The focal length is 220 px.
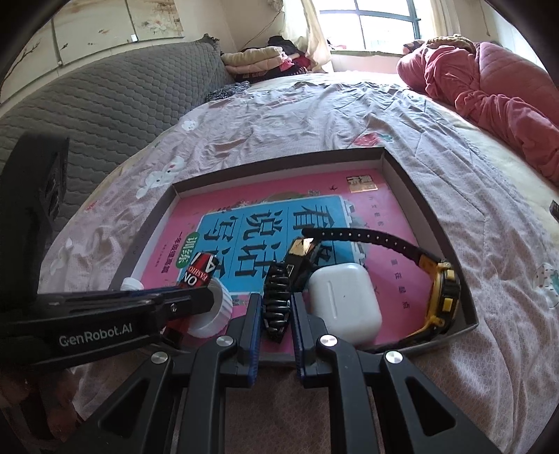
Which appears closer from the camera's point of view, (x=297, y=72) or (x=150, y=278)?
(x=150, y=278)

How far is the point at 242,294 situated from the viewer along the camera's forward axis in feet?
0.556

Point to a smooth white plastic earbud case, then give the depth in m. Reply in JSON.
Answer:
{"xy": [343, 301], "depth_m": 0.124}

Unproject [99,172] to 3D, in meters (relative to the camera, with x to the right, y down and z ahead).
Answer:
(-0.661, -0.268, 0.562)

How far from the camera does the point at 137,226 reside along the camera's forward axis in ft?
0.957

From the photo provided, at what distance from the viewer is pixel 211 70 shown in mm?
1119

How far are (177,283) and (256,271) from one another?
84 millimetres

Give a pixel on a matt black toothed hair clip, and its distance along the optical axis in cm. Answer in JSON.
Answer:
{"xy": [277, 304], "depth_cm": 12.7}

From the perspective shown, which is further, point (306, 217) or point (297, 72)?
point (297, 72)

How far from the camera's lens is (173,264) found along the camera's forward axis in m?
0.214

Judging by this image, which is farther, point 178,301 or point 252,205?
point 252,205

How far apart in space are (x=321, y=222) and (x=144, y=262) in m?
0.208

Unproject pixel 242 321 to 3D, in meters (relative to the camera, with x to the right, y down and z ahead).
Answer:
(-0.016, 0.036, 0.096)

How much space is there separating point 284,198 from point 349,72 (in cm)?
140.9

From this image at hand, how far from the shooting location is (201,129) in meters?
0.541

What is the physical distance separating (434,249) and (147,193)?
0.451 meters

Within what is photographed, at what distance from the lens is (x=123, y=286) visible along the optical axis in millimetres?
171

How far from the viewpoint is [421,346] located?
3.34 inches

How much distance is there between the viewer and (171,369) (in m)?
0.063
